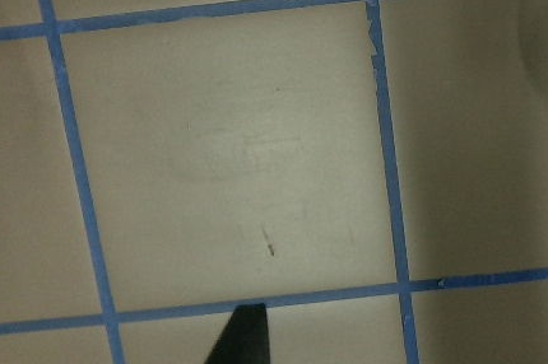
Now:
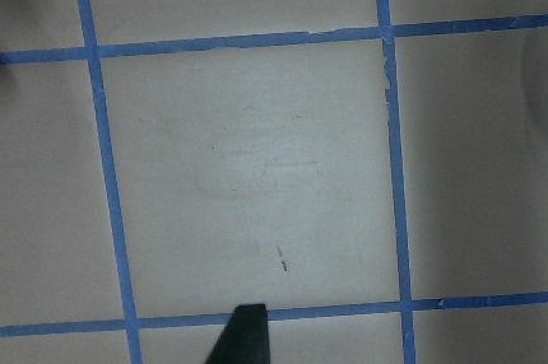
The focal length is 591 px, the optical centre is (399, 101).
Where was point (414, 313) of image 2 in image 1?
[413, 295]
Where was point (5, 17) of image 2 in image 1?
out of view
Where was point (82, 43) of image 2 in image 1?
[39, 19]
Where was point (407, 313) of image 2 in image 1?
[405, 295]
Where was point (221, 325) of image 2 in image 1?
[207, 316]
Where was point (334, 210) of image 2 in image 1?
[322, 189]
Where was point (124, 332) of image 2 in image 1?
[103, 328]
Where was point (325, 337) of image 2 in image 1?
[319, 325]
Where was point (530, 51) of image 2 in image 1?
[527, 7]
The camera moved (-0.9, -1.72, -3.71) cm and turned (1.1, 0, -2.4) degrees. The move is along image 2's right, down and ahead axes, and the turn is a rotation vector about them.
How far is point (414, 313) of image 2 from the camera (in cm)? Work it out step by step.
In image 1: (413, 295)
Lens distortion: small
Without the rotation = (413, 295) rotated by (-1.1, 0, 2.4) degrees = (405, 308)
Disparity in x = 405 − 414 = -9 px, too small to triangulate
Depth by eye ≈ 51.8 cm
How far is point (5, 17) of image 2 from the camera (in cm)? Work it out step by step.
In image 1: out of view, so can't triangulate
Depth by eye ≈ 47.5 cm
